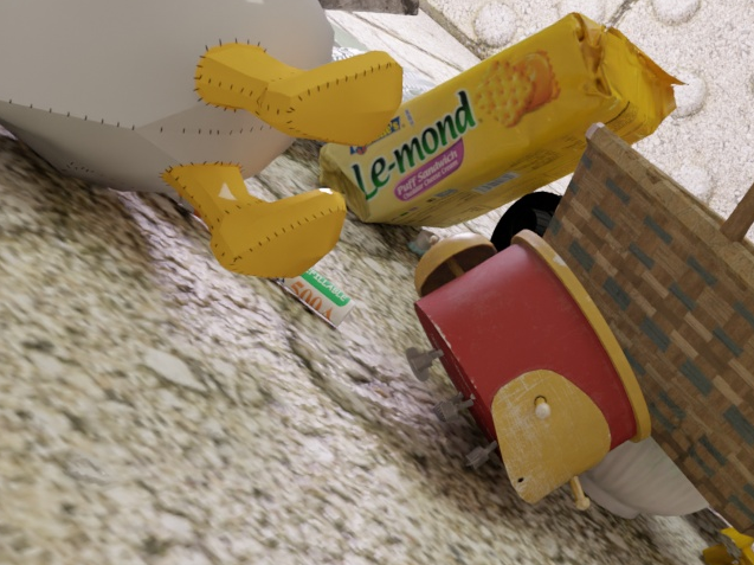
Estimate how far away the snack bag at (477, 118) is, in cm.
78.1
